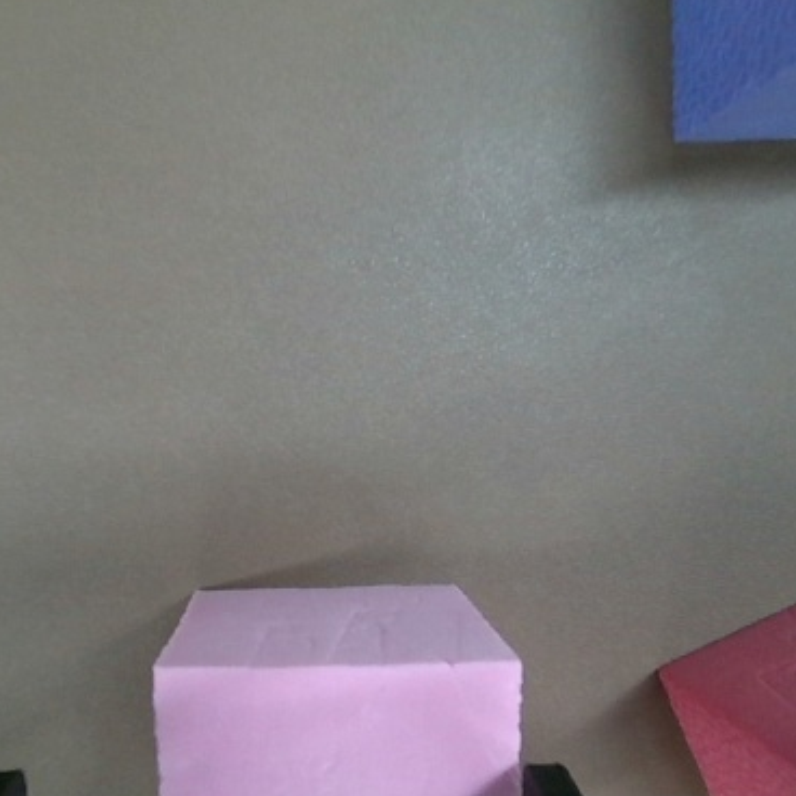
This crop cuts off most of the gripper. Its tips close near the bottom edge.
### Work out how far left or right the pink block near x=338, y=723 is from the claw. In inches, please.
right: 0.5

